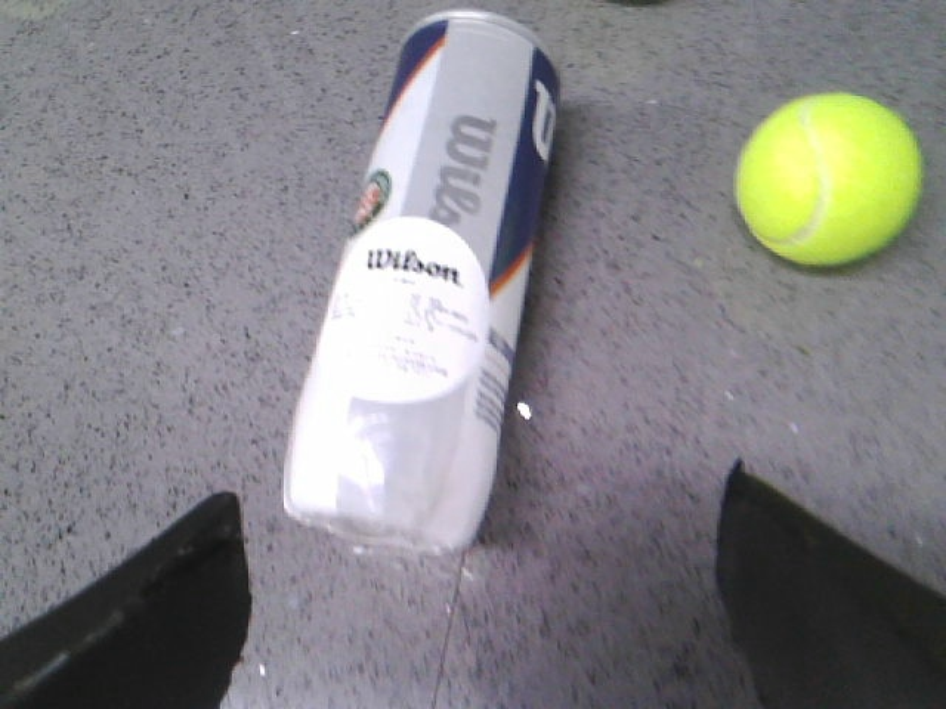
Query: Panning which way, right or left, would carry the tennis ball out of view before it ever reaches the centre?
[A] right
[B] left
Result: B
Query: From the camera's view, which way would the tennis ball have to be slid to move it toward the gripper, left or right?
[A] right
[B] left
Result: B
